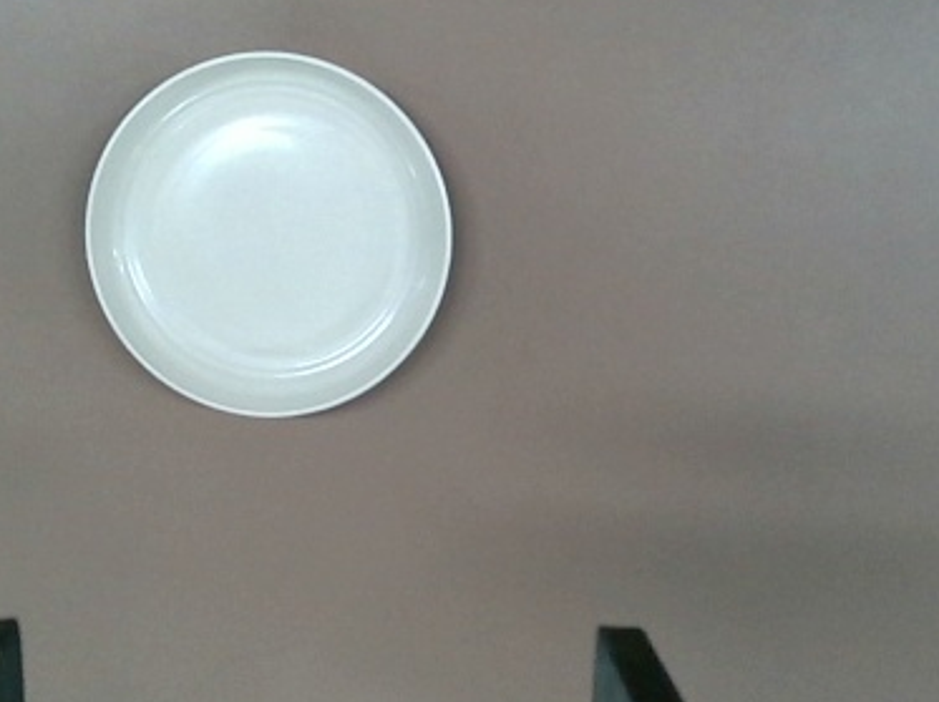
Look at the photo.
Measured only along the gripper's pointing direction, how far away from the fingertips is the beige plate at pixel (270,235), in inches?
Around 15.5 in to go.
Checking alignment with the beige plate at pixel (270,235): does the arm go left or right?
Left, as far as I can tell.
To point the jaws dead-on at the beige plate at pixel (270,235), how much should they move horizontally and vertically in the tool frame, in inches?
It's 1.9 in left and 1.9 in up in the gripper's frame.
